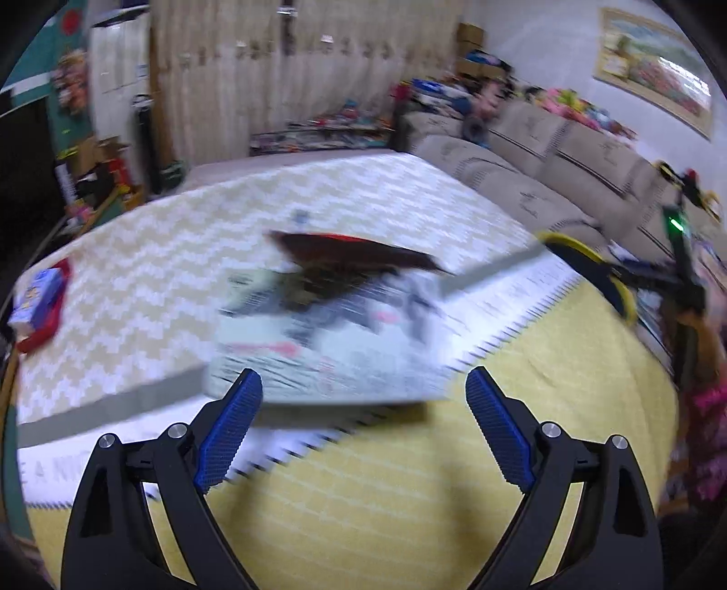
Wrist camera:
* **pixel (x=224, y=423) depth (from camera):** 0.075 metres
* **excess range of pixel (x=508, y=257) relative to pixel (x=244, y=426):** 0.182 metres
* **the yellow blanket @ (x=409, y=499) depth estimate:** 0.113 metres
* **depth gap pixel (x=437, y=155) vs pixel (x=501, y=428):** 1.570 metres
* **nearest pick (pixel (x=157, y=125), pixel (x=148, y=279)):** pixel (x=148, y=279)
